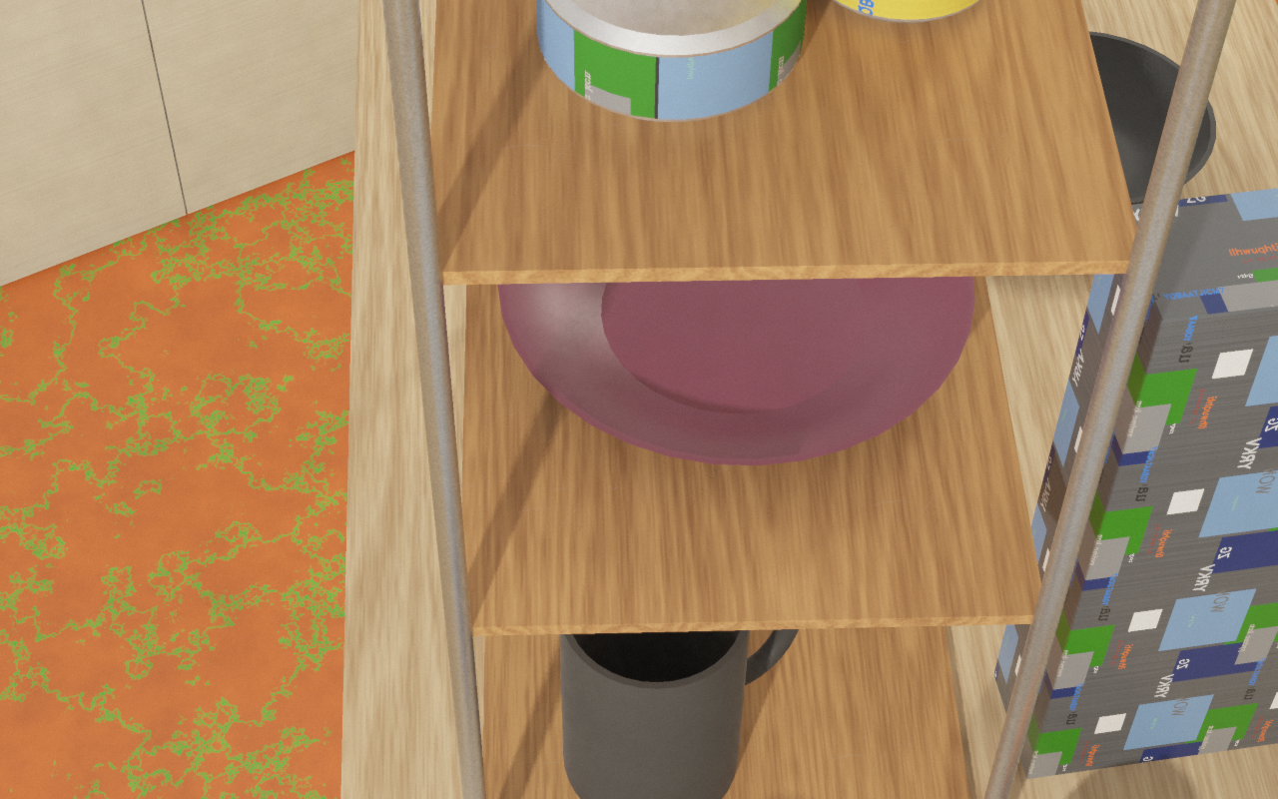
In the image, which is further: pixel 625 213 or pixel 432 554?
pixel 432 554

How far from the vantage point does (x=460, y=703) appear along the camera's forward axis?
81.3 cm

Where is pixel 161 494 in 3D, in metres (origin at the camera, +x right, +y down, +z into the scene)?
(-0.443, 0.088, 2.036)

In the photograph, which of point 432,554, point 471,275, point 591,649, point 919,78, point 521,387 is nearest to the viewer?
point 471,275

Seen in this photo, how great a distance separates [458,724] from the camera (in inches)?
32.50

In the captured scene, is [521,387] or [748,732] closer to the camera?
[521,387]

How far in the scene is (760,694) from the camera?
3.223 feet

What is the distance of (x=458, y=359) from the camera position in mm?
1113

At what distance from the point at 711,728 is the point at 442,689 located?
0.154 meters

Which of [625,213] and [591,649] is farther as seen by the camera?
[591,649]

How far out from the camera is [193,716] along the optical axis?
1885 mm

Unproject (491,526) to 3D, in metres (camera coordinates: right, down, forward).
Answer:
(-0.054, 0.047, 0.810)

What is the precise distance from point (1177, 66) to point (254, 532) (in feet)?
3.529

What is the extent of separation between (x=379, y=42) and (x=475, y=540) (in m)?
0.535

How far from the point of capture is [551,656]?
994mm

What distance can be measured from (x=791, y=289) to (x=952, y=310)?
0.068 metres

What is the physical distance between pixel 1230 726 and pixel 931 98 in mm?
394

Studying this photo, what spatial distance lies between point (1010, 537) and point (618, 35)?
0.265 meters

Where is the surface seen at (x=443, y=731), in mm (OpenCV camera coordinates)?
(-87, 148, 975)

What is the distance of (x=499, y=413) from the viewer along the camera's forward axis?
844 mm

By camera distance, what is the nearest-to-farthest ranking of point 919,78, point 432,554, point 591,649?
point 919,78 → point 591,649 → point 432,554

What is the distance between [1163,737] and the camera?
3.128 feet

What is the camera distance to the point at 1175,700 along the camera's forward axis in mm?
930
